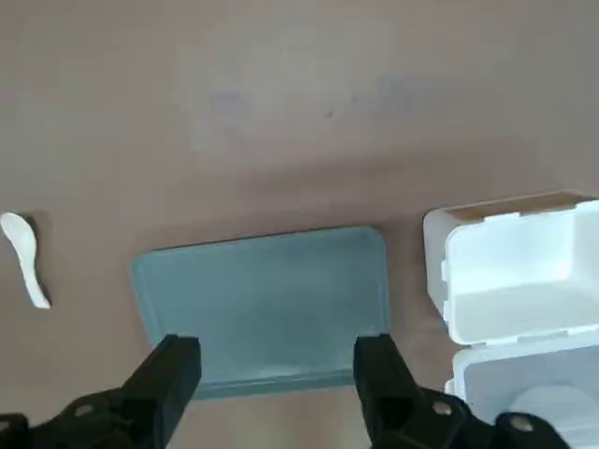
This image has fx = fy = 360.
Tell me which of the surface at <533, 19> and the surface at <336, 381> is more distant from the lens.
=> surface at <336, 381>
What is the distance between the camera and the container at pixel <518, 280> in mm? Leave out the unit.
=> 507
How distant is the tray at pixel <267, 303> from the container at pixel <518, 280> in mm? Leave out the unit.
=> 358
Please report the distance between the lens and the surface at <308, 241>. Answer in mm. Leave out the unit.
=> 493
